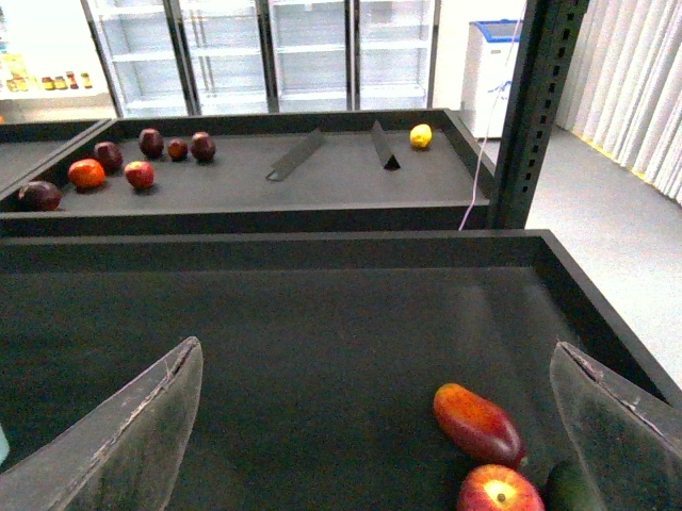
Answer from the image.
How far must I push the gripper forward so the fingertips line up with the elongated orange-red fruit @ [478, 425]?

24.1 cm

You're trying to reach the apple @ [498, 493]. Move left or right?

Right

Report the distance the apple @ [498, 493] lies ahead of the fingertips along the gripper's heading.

15.8 cm

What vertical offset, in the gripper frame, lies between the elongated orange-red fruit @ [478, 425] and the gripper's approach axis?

Down by 32.6 cm

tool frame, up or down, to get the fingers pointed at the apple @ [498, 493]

Down

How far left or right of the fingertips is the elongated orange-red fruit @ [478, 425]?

Right by 14.5 cm

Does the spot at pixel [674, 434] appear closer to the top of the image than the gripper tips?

No

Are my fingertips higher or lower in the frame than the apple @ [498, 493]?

Higher

